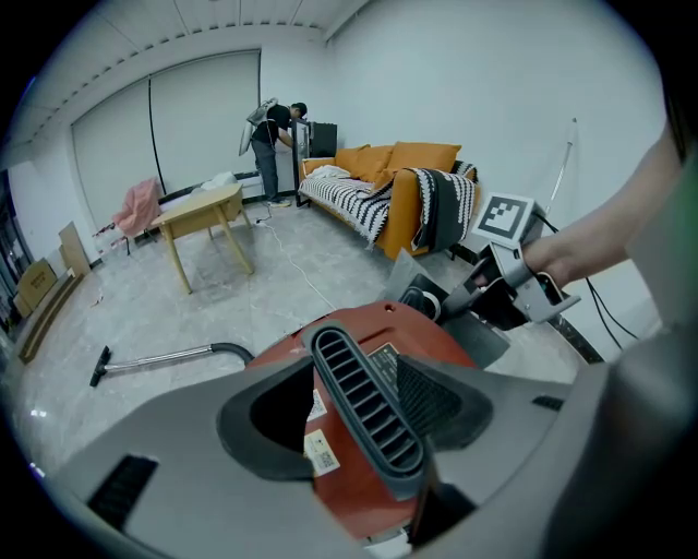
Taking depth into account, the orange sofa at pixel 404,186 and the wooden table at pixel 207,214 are 0.906 m apart.
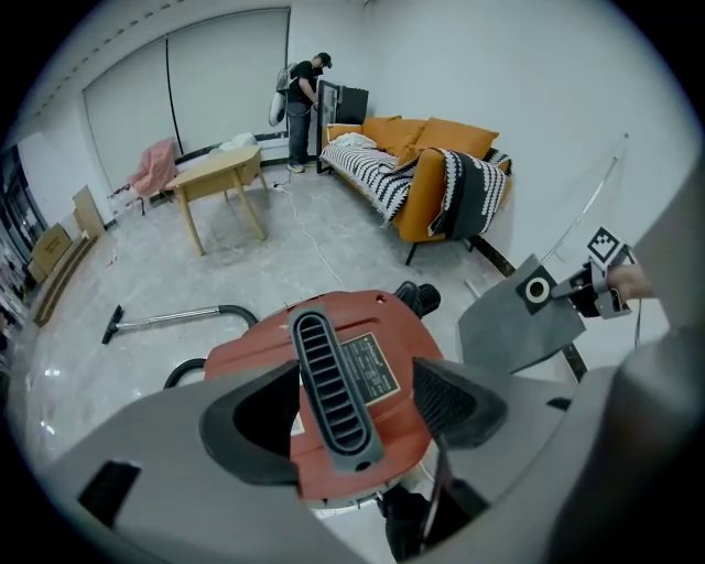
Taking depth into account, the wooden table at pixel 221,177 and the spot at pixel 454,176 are 1.009 m apart.
